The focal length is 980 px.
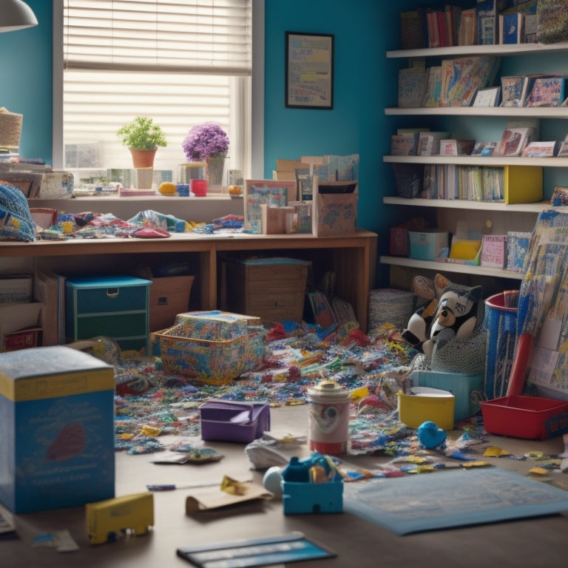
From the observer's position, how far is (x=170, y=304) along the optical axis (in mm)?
5660

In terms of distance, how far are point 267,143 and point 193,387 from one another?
208cm

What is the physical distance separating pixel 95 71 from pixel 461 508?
3.74m

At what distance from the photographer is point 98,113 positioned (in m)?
5.99

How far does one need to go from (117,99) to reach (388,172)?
1.86 meters

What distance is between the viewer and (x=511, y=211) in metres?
5.92

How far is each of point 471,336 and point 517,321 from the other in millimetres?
500

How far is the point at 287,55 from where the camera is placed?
6238 millimetres

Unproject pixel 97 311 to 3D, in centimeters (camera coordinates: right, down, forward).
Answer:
(-99, 15, 523)

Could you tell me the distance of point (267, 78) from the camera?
6.22 meters

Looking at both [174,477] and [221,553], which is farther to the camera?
[174,477]

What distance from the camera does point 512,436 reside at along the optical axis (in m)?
4.06

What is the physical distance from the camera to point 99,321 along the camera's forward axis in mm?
5234

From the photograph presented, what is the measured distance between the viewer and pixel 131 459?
12.1 feet

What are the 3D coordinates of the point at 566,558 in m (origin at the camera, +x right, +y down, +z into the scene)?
(0.82, 0.80, 2.85)

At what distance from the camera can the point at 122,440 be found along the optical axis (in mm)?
3918

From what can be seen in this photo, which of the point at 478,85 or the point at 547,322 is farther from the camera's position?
the point at 478,85

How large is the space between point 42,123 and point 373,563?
12.4 ft

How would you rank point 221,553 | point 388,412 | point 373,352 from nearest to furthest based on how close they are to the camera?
point 221,553
point 388,412
point 373,352

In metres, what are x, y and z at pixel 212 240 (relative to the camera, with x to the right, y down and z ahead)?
(-0.40, -0.24, 5.49)

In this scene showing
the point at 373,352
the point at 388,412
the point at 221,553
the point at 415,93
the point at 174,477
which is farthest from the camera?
the point at 415,93

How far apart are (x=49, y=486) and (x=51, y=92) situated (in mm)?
3182

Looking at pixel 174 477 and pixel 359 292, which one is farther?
pixel 359 292
